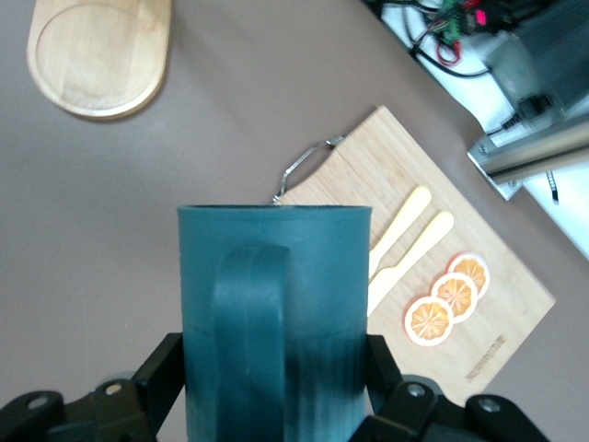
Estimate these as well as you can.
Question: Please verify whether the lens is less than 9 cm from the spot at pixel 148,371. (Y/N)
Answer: N

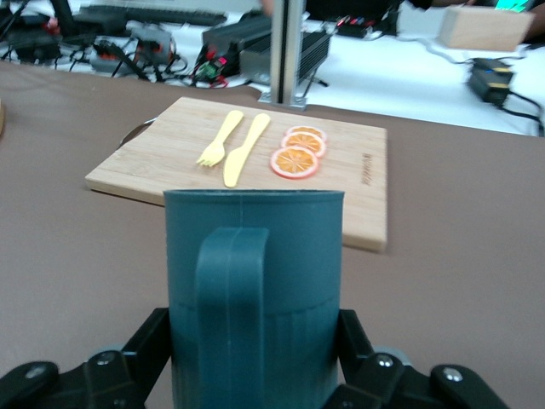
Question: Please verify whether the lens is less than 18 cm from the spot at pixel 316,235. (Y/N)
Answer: Y

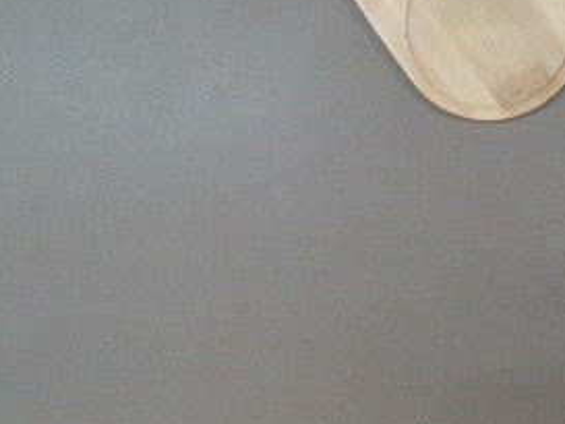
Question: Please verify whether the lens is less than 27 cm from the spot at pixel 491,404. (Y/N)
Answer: N

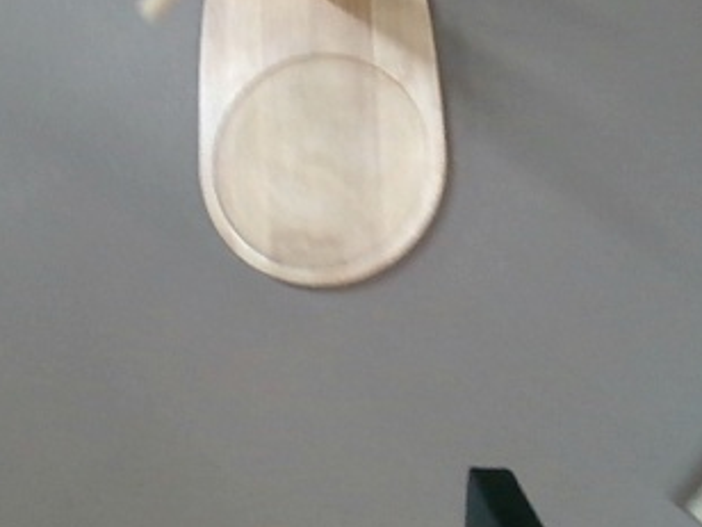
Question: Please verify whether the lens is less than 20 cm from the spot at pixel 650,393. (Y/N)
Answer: N

